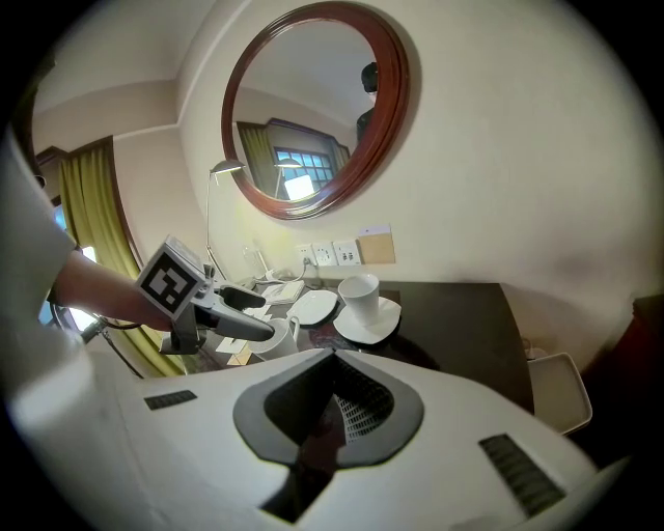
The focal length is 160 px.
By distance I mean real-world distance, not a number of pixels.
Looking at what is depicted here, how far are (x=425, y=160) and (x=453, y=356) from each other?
15.57 inches

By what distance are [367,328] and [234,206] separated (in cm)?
88.5

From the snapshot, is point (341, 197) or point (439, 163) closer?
point (439, 163)

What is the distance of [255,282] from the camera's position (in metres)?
0.771

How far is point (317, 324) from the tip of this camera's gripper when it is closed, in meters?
0.295

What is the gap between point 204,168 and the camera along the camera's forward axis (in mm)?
762

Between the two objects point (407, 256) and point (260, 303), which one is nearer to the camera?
point (260, 303)

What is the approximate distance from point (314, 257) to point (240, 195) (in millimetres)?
522

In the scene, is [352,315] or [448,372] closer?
[448,372]

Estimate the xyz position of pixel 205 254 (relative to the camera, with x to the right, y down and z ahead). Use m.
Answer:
(-1.078, -0.115, 1.099)

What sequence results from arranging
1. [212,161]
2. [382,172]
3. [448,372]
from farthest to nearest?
[212,161] > [382,172] > [448,372]

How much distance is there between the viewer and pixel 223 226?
0.934 m

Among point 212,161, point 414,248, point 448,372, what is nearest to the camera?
point 448,372

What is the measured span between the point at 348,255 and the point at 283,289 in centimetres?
28.1

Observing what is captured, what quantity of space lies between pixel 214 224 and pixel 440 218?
1.388 m

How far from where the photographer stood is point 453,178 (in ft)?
0.871

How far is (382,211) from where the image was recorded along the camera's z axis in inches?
15.39

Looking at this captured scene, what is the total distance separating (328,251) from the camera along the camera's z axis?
0.545 meters

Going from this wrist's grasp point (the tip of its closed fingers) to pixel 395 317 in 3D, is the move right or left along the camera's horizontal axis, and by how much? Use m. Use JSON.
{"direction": "right", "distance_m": 0.139}

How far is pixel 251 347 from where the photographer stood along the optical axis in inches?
9.57

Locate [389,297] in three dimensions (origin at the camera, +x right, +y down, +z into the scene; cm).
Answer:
(14.8, 7.7, 40.1)

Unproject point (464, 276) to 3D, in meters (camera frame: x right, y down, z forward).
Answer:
(0.344, 0.021, 0.344)

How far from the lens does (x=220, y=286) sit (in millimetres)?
232

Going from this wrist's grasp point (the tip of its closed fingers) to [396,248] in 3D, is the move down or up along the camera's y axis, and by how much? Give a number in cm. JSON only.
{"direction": "up", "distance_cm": 10.9}

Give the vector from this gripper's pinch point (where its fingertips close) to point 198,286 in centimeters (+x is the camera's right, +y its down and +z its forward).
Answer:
(-14.5, -3.2, 3.7)

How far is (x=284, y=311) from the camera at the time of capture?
0.480m

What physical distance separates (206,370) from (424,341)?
540mm
